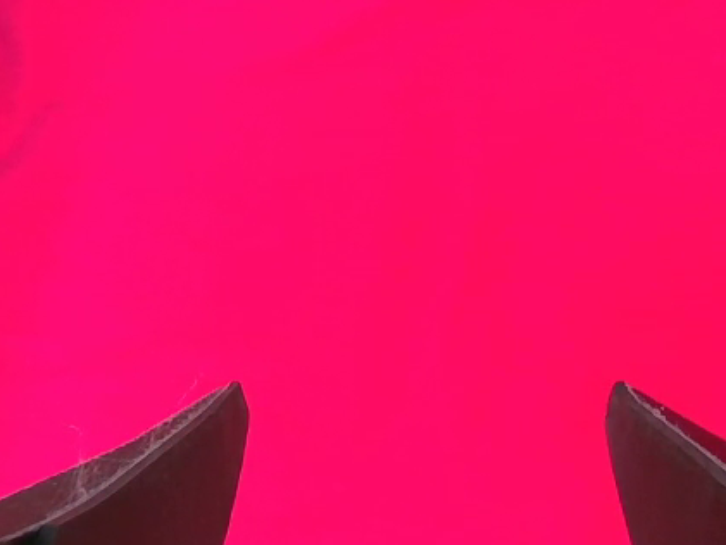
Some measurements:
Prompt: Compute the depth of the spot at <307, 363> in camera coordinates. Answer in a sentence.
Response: The range from the camera to the spot at <307, 363> is 29.1 cm.

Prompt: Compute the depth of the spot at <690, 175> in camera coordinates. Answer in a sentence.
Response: The range from the camera to the spot at <690, 175> is 23.6 cm.

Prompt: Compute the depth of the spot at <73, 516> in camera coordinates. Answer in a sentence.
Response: The range from the camera to the spot at <73, 516> is 8.3 cm.

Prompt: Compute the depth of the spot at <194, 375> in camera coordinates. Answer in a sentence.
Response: The range from the camera to the spot at <194, 375> is 31.4 cm.

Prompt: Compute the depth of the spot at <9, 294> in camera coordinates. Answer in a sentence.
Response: The range from the camera to the spot at <9, 294> is 36.6 cm.

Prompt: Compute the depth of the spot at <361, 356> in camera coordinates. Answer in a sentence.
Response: The range from the camera to the spot at <361, 356> is 28.1 cm.

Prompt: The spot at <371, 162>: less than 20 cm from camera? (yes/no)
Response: no

